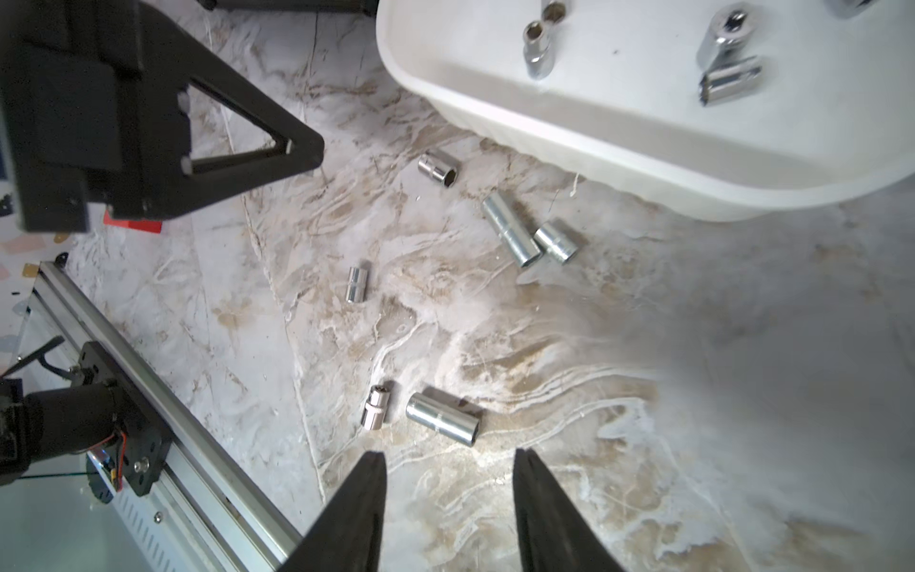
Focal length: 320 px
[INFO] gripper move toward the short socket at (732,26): 0.139 m right; 0.124 m up; 0.135 m forward.
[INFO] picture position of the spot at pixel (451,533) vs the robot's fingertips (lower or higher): Lower.
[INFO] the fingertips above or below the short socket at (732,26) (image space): Below.
